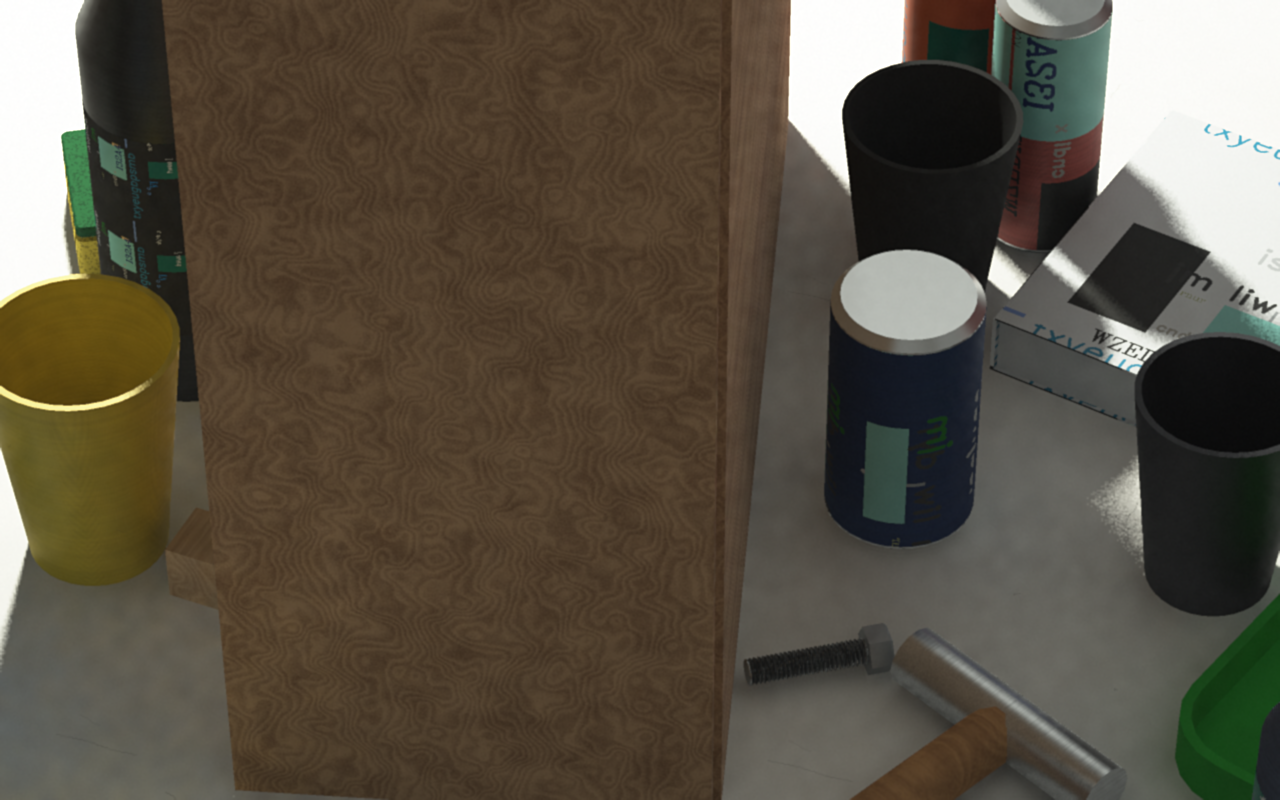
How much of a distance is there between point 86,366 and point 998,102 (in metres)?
0.430

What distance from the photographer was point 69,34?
2246 mm

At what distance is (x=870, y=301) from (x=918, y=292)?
2.1cm

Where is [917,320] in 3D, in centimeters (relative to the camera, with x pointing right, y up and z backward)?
(11.7, 3.3, -190.0)

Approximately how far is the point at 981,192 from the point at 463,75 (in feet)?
1.538

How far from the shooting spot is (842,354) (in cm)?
191.2

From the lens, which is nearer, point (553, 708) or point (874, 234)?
point (553, 708)

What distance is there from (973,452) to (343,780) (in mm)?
313

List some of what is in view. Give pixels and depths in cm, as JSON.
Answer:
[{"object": "book", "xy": [1151, 268], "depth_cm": 206.3}]

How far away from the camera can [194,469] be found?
2.012 m

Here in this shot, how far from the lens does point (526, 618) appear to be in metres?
1.786

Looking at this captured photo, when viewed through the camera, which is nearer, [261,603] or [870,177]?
[261,603]

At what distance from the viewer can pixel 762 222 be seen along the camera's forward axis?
6.394 feet

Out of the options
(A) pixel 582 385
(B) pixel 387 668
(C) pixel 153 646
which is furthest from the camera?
(C) pixel 153 646

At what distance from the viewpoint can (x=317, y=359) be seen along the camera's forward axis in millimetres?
1702

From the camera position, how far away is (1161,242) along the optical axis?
2077mm

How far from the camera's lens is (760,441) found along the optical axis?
6.642 ft

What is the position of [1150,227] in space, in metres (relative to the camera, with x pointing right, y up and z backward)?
(0.236, 0.080, -2.085)
